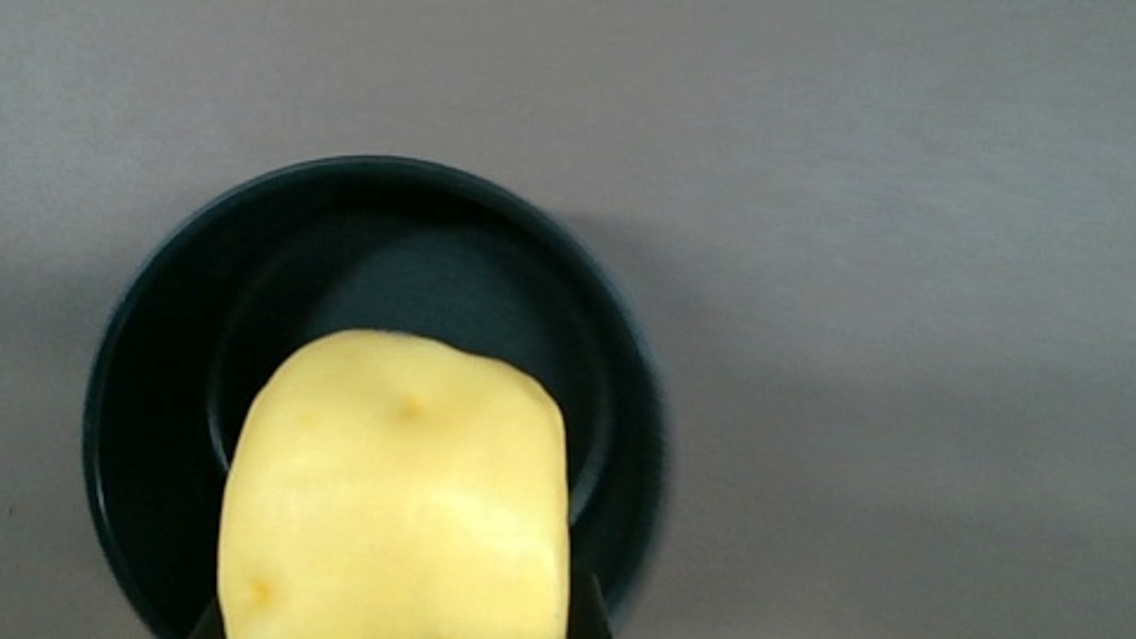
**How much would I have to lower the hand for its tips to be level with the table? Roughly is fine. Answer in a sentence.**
The tips are 19 centimeters up.

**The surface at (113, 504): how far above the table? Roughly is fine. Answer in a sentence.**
It's 8 centimeters up.

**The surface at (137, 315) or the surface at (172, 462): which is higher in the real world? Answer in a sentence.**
The surface at (137, 315) is higher.

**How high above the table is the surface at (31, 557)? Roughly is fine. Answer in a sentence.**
Its height is 0 centimeters.

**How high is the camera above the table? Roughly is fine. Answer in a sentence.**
It's 35 centimeters up.

